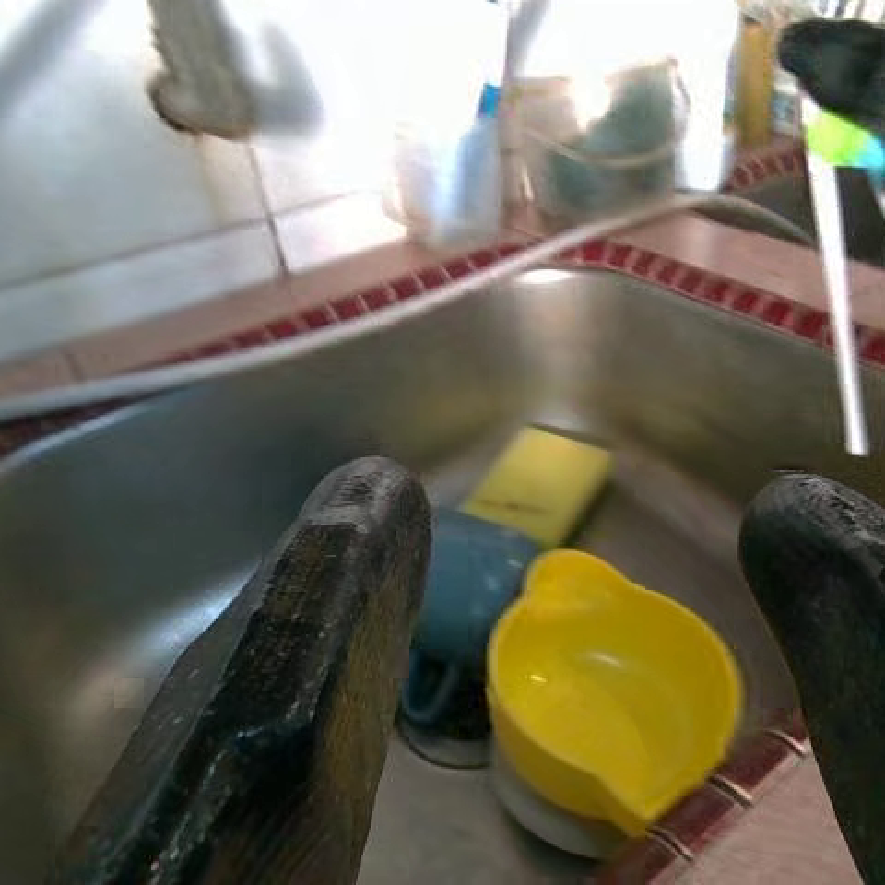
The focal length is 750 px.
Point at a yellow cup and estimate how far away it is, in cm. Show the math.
Pixel: (613, 692)
Edges: (527, 830), (666, 598)
Apparent span = √((666 − 527)² + (830 − 598)²) = 270 px
True span ≈ 11.8 cm
Distance = focal length × true span / apparent span = 750 × 11.8 / 270 = 32.8 cm
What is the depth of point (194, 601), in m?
0.416
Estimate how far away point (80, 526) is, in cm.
36.3
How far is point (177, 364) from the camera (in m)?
0.385
